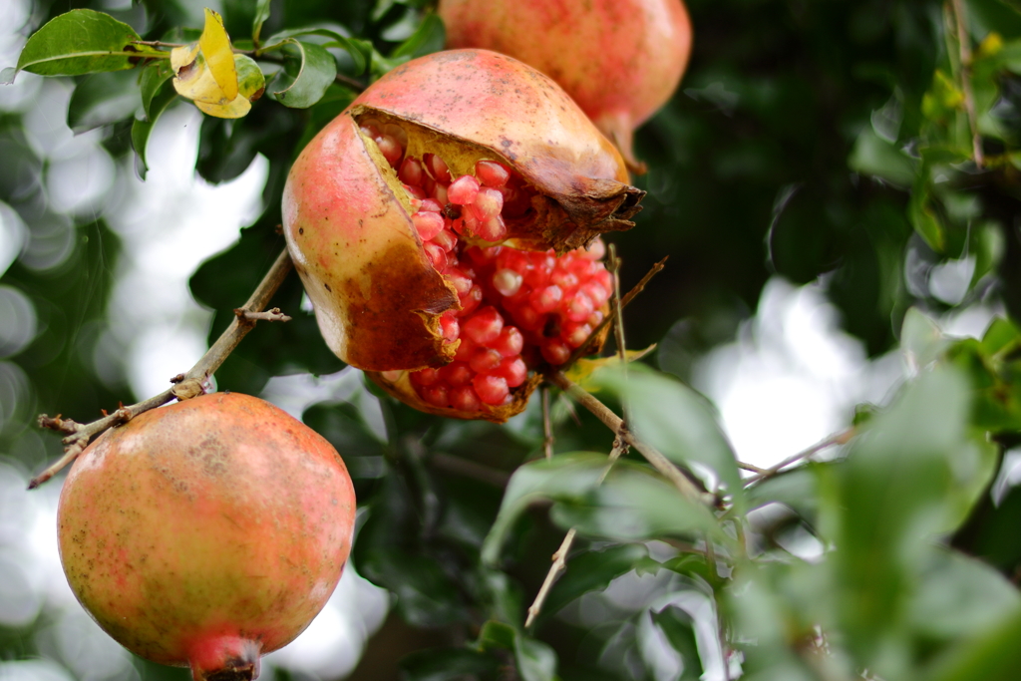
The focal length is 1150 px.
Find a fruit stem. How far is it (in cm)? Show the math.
Position in the image: (173, 392)
Endpoints: (29, 484), (292, 267)
Size in pixels = sqrt((292 - 29)**2 + (484 - 267)**2) = 341 px
Actual size ~ 8.8 cm
Distance from the camera = focal length * actual size / size in pixels = 1150 * 8.8 / 341 = 29.7 cm
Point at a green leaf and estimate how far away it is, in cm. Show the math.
Position in the image: (896, 505)
Endpoints: (856, 661), (942, 367)
Size in pixels = sqrt((942 - 856)**2 + (661 - 367)**2) = 306 px
Actual size ~ 5.2 cm
Distance from the camera = focal length * actual size / size in pixels = 1150 * 5.2 / 306 = 19.5 cm
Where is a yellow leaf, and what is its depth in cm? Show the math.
Position in the image: (599, 363)
Endpoints: (566, 376), (654, 346)
Size in pixels = sqrt((654 - 566)**2 + (376 - 346)**2) = 93 px
Actual size ~ 2.8 cm
Distance from the camera = focal length * actual size / size in pixels = 1150 * 2.8 / 93 = 34.6 cm
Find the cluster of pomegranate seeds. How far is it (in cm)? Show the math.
Position in the image: (493, 279)
Endpoints: (398, 126), (526, 377)
Size in pixels = sqrt((526 - 398)**2 + (377 - 126)**2) = 282 px
Actual size ~ 8.1 cm
Distance from the camera = focal length * actual size / size in pixels = 1150 * 8.1 / 282 = 33.0 cm
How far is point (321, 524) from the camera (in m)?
0.277
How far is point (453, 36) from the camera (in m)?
0.364
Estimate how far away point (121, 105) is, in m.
0.351
